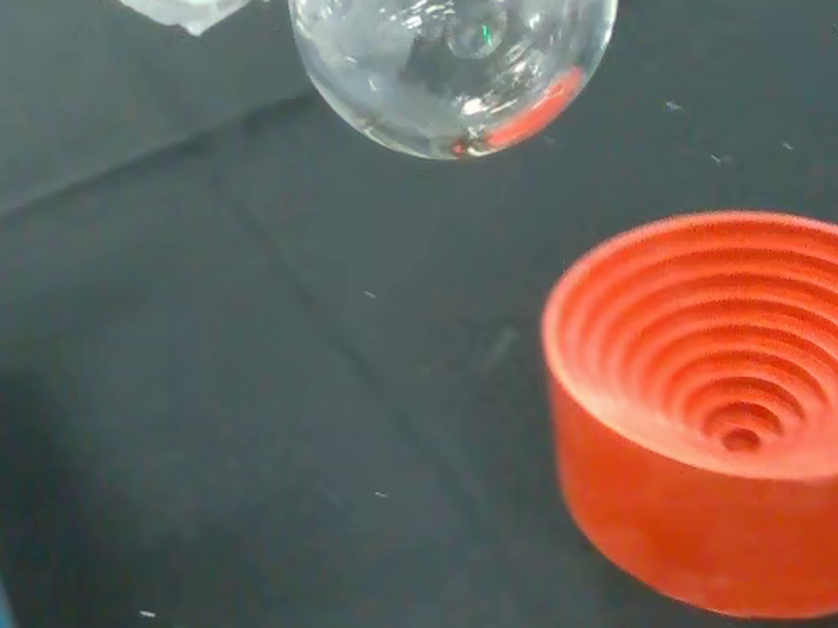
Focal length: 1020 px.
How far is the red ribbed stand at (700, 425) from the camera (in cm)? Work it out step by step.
True span ~ 10.1 cm
Endpoints: (700, 215), (700, 607)
Apparent span = 607 - 215 = 392 px
Distance from the camera = focal length * true span / apparent span = 1020 * 10.1 / 392 = 26.3 cm
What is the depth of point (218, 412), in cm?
33.2
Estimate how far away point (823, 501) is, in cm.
21.2
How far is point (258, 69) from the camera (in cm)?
53.0
